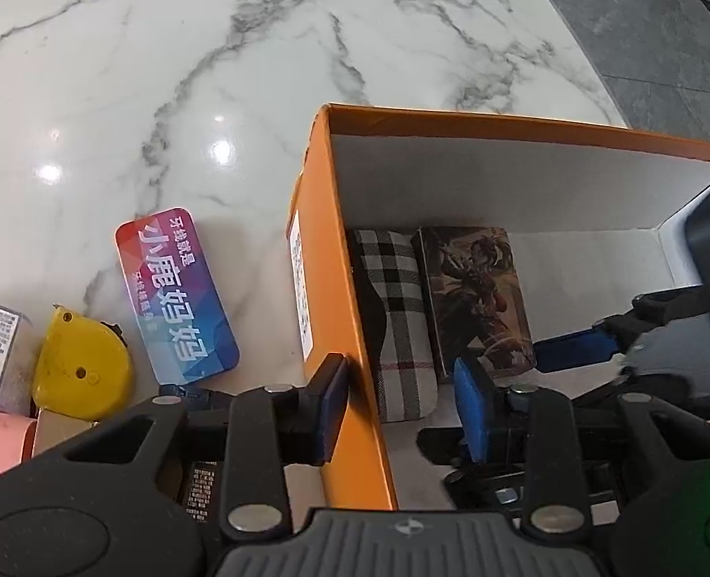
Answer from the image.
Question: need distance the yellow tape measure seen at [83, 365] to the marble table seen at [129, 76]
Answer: Roughly 20.6 centimetres

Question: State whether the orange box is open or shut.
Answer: Open

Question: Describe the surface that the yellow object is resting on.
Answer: White marble-patterned tabletop with grey veins

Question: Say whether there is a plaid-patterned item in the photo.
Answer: Yes, there is

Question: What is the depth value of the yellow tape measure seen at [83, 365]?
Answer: Roughly 22.2 centimetres

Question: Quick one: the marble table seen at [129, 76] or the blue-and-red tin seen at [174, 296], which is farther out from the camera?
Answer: The marble table

